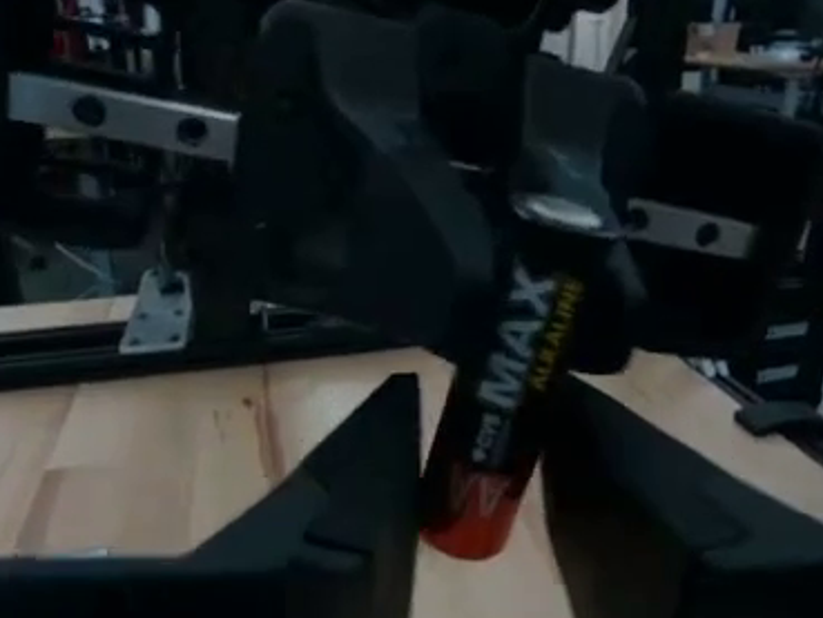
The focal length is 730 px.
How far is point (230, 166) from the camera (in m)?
0.157
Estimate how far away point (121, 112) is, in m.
0.146
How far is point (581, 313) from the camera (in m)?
0.090
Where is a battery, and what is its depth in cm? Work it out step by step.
Location: (487, 447)
Opposite edges: (459, 360), (556, 394)
Size in the image = sqrt((556 - 459)^2 + (394 - 360)^2) = 103 px
Physical size: about 1.3 cm
Depth = focal length * physical size / size in the image = 730 * 1.3 / 103 = 9.2 cm
